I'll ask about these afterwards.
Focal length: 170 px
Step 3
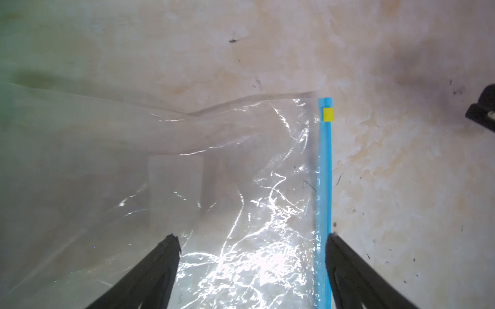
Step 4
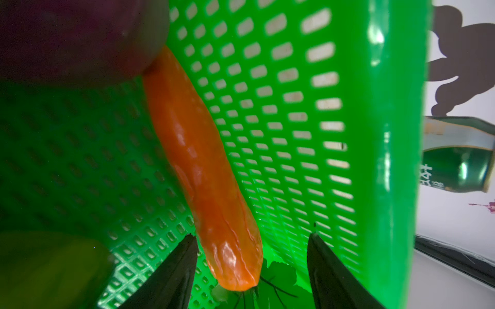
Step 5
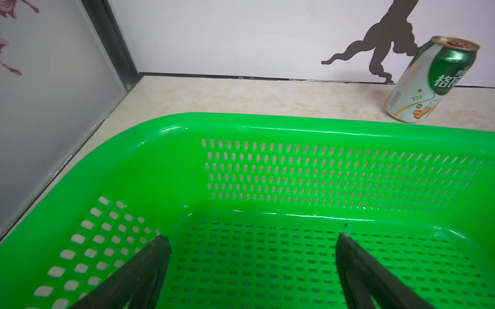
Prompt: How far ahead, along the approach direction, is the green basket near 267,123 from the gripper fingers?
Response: 2.9 in

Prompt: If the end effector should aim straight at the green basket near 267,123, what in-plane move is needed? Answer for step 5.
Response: 0.6 in right, then 1.6 in up

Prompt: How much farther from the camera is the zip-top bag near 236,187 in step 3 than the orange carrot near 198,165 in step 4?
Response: 4.0 in

